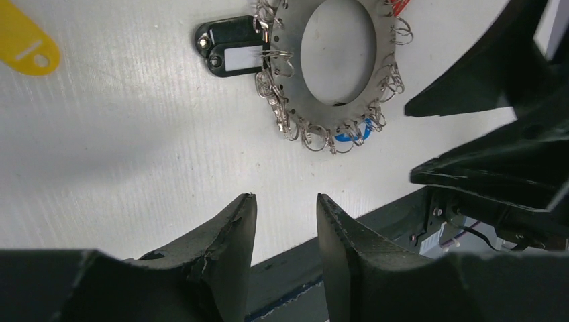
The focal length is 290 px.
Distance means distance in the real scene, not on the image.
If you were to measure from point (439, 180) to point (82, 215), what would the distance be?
0.233 meters

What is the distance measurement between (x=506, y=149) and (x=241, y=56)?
0.583ft

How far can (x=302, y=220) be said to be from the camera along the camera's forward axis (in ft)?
0.940

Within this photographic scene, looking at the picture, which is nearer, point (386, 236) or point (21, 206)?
point (21, 206)

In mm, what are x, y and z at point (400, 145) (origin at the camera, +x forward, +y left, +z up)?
(354, -137, 21)

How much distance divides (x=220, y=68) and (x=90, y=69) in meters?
0.074

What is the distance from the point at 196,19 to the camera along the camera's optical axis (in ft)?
0.610

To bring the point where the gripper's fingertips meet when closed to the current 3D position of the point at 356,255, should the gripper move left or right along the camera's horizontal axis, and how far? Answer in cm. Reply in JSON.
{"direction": "right", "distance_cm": 1.9}

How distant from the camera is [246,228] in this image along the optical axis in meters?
0.122

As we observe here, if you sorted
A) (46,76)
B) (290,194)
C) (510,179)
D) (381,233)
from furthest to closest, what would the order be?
(381,233), (290,194), (510,179), (46,76)

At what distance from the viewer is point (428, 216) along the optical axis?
43.5 centimetres

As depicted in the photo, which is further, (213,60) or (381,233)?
(381,233)

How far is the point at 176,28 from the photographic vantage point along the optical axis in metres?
0.181

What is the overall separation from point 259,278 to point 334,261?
19.8 centimetres

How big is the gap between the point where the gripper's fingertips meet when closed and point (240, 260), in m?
0.048

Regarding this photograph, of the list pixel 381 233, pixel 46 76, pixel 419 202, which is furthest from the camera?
pixel 419 202

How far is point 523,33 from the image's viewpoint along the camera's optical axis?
19.2 centimetres

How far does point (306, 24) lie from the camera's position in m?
0.230

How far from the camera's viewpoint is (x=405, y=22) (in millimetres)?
304

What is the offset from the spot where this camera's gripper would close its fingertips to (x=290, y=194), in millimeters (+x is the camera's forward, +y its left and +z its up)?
(119, -4, -11)

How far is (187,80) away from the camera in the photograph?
0.191m

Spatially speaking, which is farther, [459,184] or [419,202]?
[419,202]

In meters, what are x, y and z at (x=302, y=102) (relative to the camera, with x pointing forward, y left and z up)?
(0.247, -0.013, 0.051)

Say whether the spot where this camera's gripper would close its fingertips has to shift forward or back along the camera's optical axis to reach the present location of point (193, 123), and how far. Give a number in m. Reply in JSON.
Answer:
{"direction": "forward", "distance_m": 0.051}

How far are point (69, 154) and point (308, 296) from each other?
265 mm

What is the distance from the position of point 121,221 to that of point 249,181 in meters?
0.094

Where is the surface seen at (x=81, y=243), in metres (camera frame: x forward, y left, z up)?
(0.178, 0.126, -0.049)
